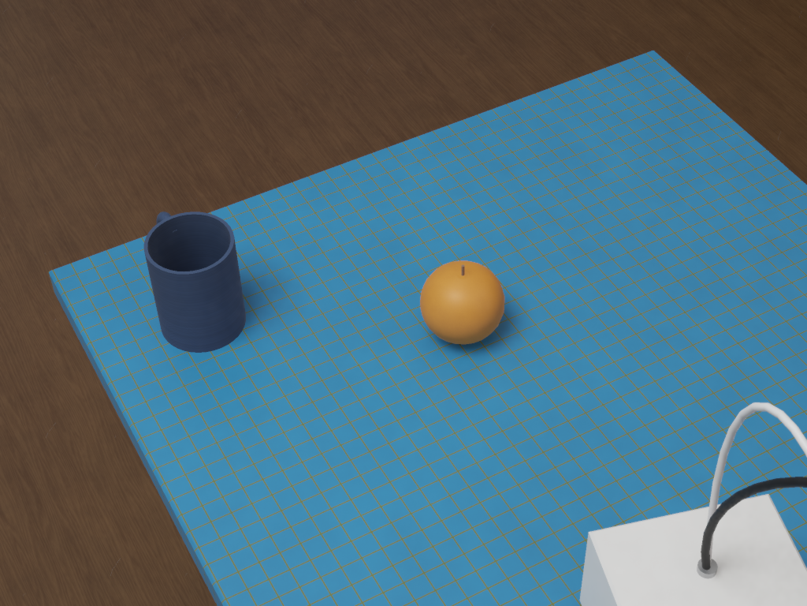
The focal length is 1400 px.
- how far away is the mug at [198, 295] from the camera in this shot
No need to be exact.
- 110 cm
- Based on this photo, what's the distance between the mug at [198, 295] and the point at [759, 409]? No need to be exact.
- 49 cm
- Now find how far the point at [185, 240] is from the point at [705, 552]. No need to be exact.
- 51 cm
- So is the point at [705, 552] further from the camera than 40 cm, would you say?
- Yes
- Let me know the depth of the point at [759, 409]. No need to be exact.
- 77 cm
- camera to the point at [170, 245] distance pls
No need to be exact.
- 115 cm
- Find the distance between the point at [185, 240] and the camera. No need to be exact.
- 115 cm
- Depth of the point at [792, 400] from the viewer? No need to be exact.
- 110 cm
